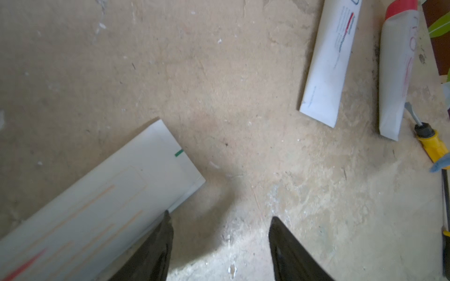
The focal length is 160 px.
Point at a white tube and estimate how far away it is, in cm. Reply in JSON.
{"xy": [97, 207], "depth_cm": 8.9}
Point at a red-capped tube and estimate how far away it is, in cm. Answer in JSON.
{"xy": [397, 72], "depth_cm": 18.6}
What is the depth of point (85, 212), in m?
0.087
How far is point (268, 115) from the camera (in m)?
0.137
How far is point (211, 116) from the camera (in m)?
0.119
